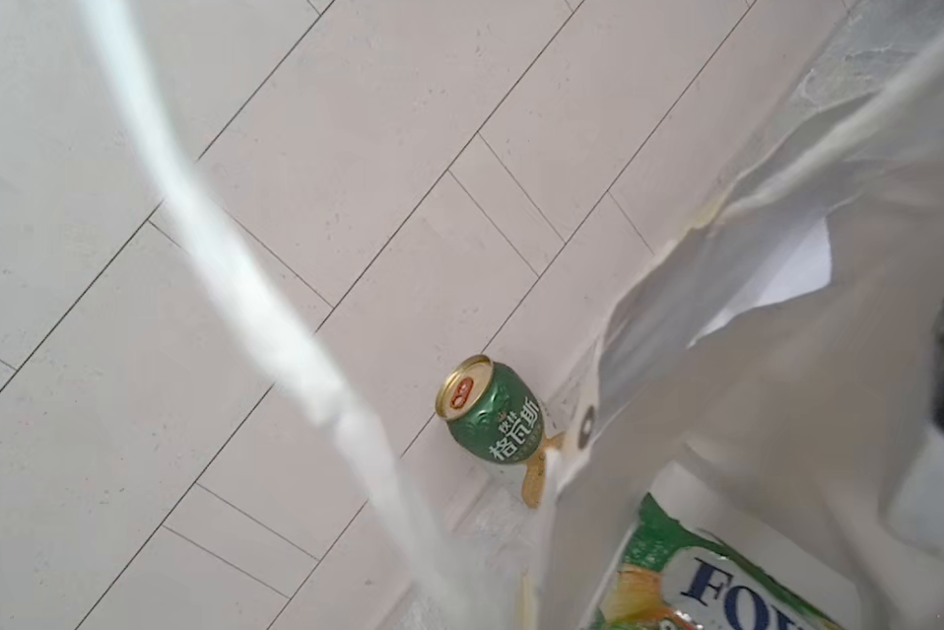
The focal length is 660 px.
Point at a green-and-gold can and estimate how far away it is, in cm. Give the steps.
Location: (489, 405)
Edges: (452, 373), (533, 454)
Span in the image = √((533 − 452)² + (454 − 373)²) = 115 px
True span ≈ 8.0 cm
Distance = focal length × true span / span in the image = 660 × 8.0 / 115 = 45.9 cm
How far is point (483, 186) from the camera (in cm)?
54.1
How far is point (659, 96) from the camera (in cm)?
59.5
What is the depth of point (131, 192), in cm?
43.1
